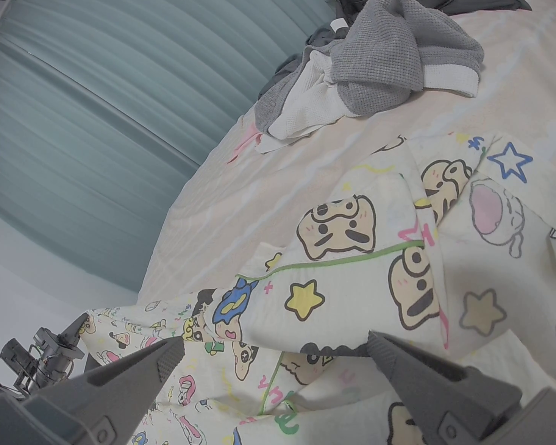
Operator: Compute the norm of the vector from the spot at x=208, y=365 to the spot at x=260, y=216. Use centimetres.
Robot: Somewhere around 18.6 centimetres.
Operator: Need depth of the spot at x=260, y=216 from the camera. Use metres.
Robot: Its depth is about 0.255 metres.
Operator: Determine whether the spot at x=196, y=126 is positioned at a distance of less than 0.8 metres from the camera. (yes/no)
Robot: No
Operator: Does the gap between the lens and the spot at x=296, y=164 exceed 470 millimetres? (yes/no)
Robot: No
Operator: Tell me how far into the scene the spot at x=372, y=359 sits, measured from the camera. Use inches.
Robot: 3.0 inches or so.
